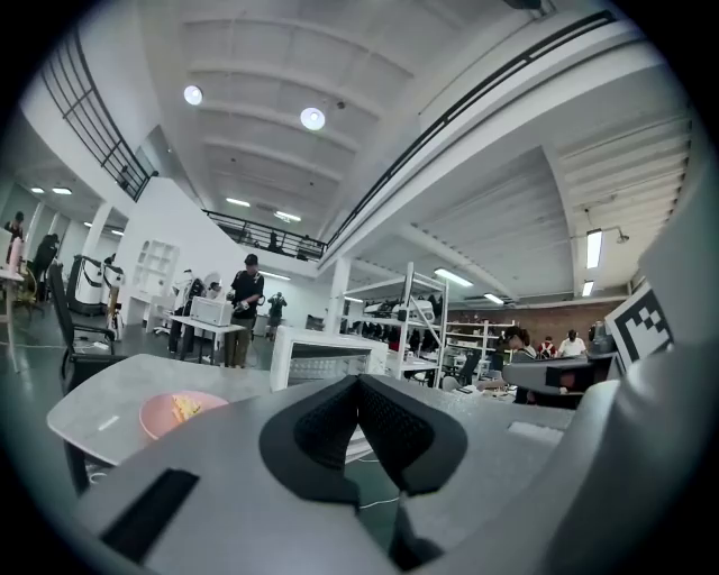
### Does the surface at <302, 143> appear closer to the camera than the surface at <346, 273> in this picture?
No.

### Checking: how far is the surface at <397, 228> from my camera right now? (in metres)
Approx. 2.12 metres.

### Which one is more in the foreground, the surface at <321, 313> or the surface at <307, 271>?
The surface at <307, 271>.

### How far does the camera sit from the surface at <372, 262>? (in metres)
Approx. 4.14 metres.

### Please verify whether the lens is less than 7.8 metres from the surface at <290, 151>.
Yes.

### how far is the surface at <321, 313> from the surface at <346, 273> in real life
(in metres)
Approx. 3.13 metres.

